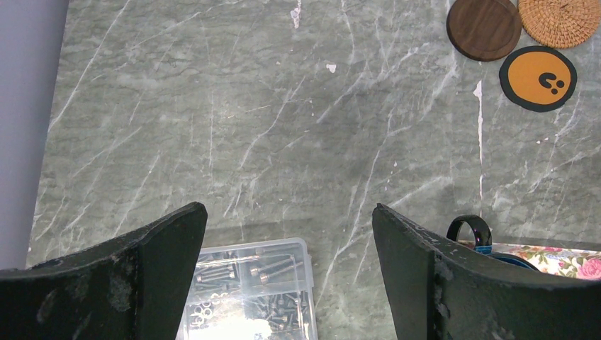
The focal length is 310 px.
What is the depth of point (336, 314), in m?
0.332
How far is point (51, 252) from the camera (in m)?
0.335
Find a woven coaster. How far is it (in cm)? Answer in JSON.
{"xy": [560, 21], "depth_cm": 37.0}
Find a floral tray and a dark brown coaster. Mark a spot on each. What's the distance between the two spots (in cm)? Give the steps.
Floral tray: at (558, 261), depth ~ 33.9 cm
Dark brown coaster: at (482, 20), depth ~ 36.8 cm
Offset in the image plane ~ 29.2 cm
Depth offset = 36.8 - 33.9 = 2.9 cm
Total distance = sqrt(offset in the image plane**2 + depth offset**2) = sqrt(29.2**2 + 2.9**2) = 29.3 cm
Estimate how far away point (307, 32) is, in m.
0.369
